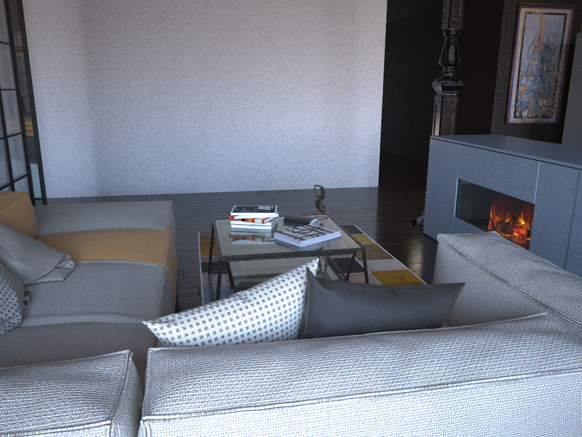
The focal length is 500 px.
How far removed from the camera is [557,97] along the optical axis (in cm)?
654

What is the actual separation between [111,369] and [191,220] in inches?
148

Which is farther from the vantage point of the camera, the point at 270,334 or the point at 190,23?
the point at 190,23

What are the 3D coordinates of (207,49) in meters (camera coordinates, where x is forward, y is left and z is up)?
(5.63, 0.94, 1.92)

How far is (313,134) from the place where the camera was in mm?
6103

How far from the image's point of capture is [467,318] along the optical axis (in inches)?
65.8

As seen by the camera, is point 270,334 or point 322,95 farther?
point 322,95

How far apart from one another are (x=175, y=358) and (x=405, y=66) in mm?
8823

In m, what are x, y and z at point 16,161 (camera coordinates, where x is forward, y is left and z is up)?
(4.35, 2.37, 0.52)

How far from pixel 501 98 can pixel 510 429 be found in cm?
619

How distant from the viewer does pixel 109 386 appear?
1.00 meters

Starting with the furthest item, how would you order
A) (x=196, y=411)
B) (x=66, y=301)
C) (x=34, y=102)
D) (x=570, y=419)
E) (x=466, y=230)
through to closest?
(x=34, y=102)
(x=466, y=230)
(x=66, y=301)
(x=570, y=419)
(x=196, y=411)

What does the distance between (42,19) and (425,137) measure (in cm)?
579

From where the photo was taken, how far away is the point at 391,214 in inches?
197

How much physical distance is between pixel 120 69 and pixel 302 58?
2.04m

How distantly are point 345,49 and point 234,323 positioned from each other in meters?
5.28

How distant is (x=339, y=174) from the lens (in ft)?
20.7

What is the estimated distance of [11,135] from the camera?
13.9 feet

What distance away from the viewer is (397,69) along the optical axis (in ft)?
30.7

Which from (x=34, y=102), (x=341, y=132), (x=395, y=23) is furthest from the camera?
(x=395, y=23)

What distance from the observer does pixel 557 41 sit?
6.35m

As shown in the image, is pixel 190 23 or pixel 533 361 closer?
pixel 533 361

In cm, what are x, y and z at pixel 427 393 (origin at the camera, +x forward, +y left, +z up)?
(102, -28, -35)
